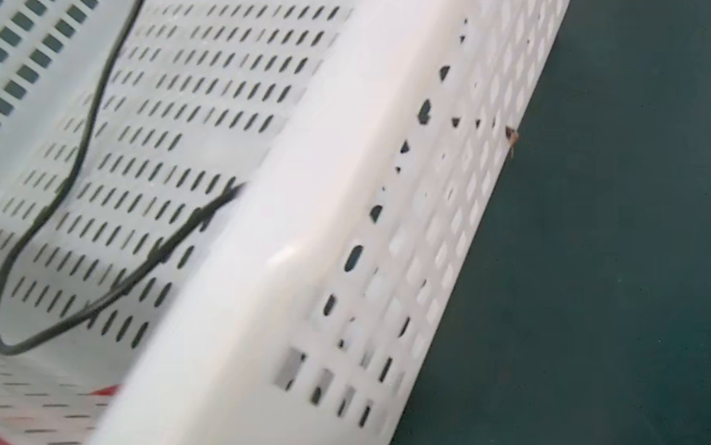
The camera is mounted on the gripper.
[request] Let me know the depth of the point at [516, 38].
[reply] 16.0 centimetres
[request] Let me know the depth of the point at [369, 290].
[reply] 12.0 centimetres
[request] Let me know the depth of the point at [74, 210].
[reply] 29.7 centimetres
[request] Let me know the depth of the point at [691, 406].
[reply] 12.0 centimetres
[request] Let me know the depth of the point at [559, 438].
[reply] 13.4 centimetres
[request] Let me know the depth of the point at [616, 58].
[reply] 19.5 centimetres
